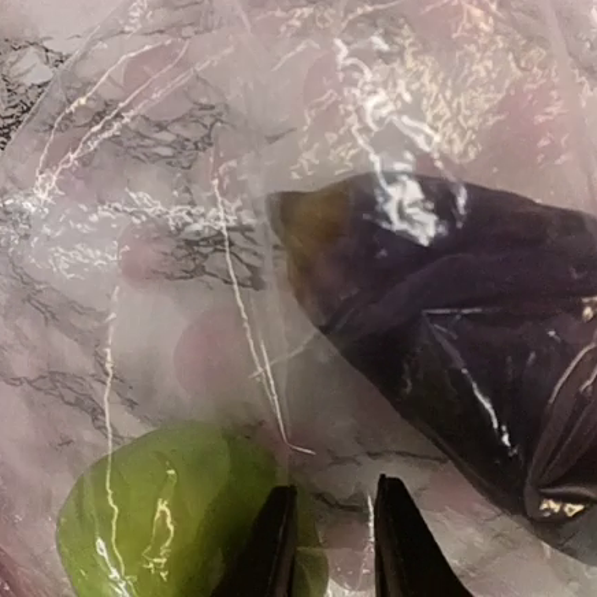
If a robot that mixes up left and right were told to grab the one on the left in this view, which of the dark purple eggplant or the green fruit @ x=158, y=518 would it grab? the dark purple eggplant
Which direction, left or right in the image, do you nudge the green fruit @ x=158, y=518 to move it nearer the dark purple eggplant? right
